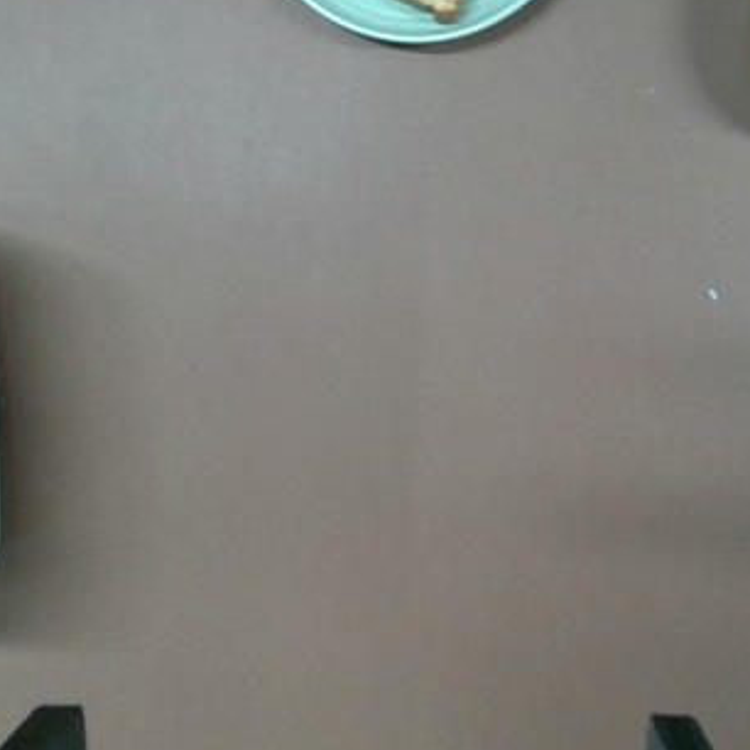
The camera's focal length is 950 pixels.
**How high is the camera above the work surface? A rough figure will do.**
It's 58 centimetres up.

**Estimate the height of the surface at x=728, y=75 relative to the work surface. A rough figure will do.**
Its height is 0 centimetres.

